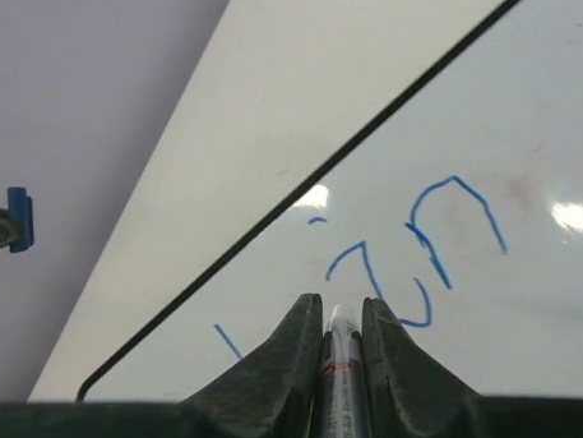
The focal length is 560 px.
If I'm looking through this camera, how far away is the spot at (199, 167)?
732 mm
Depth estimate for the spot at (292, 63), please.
705 mm
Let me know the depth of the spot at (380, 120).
286 mm
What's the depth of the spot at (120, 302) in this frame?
715 mm
